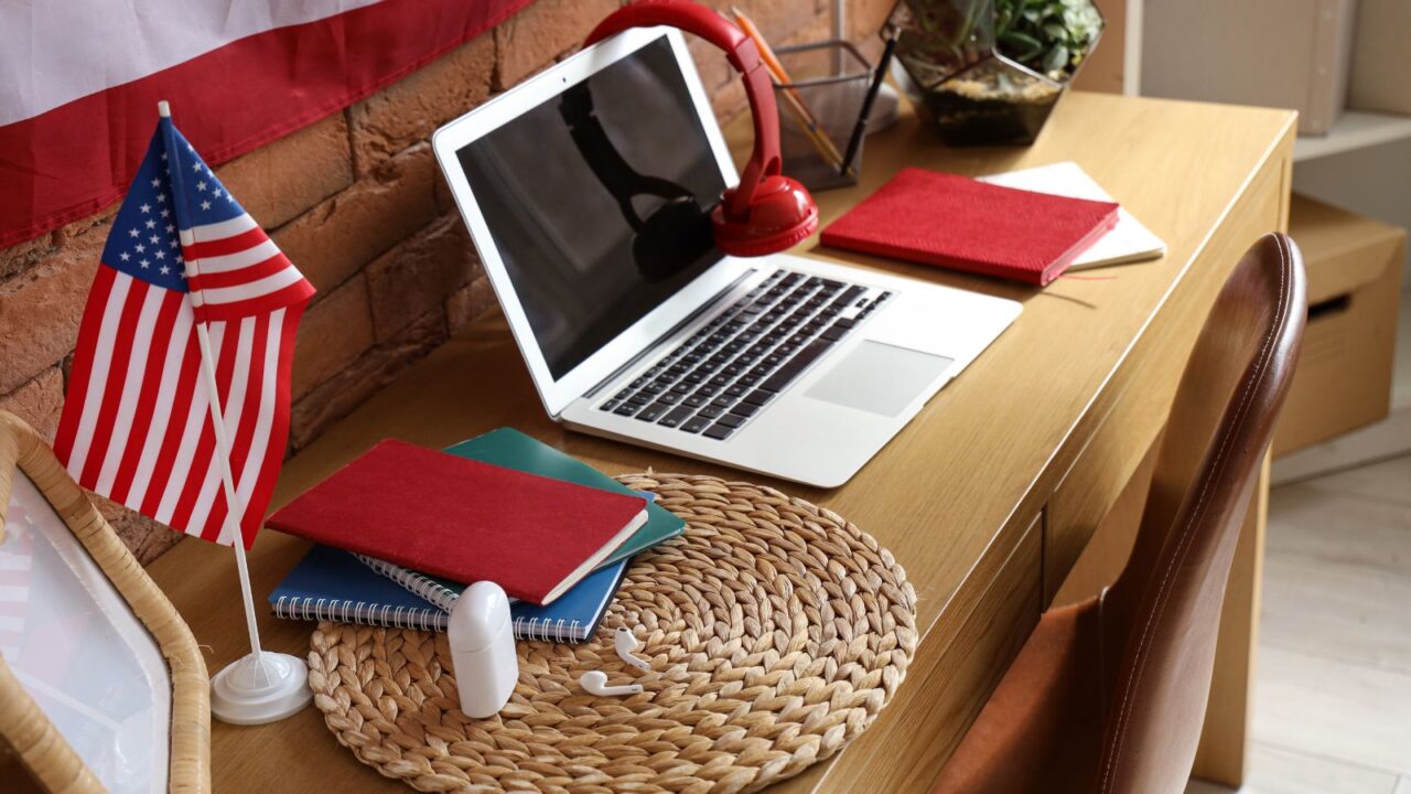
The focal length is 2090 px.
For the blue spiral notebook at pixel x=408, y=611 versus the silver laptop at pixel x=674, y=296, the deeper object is the silver laptop.
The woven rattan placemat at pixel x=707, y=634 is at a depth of 1124 mm.
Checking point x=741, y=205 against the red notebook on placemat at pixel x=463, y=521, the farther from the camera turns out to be point x=741, y=205.
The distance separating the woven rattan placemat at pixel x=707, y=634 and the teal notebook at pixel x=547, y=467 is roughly 184 mm.
